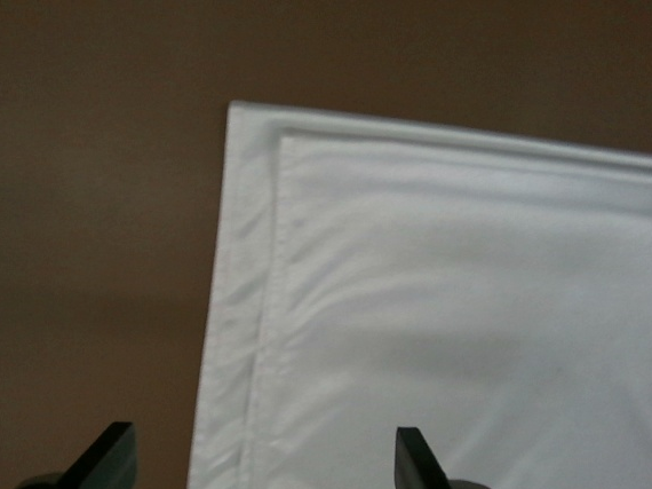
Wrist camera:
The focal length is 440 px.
How far away along the pointing direction is the cloth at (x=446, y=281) from the gripper fingertips (centimetres)? Answer: 18.5 centimetres
How much left-right adjustment before the fingers are lined up with the cloth (centimetres)? Answer: right 12.9 centimetres
From the camera's perspective on the wrist, up or down to point at the cloth? Answer: up
